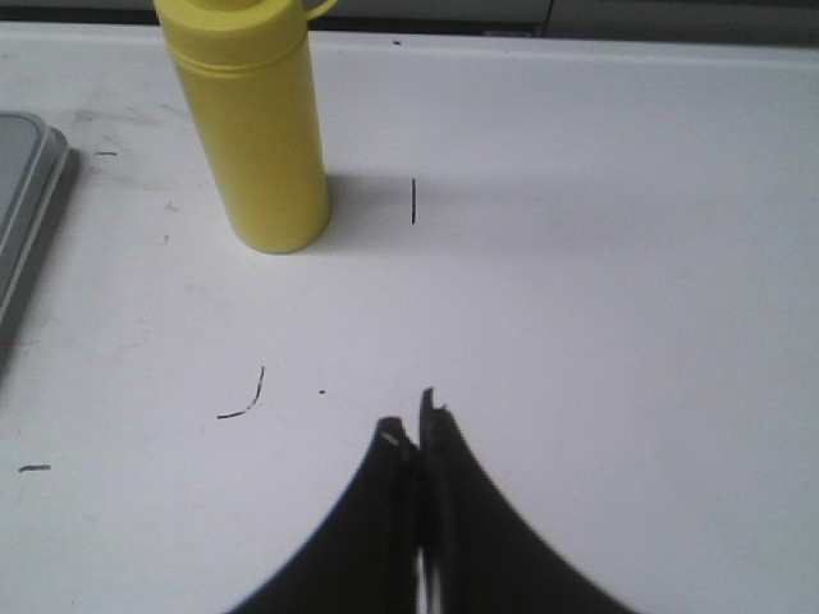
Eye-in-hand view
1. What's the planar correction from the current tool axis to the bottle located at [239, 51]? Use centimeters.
Left 7.3 cm / up 7.2 cm.
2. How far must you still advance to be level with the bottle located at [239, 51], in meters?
About 0.182 m.
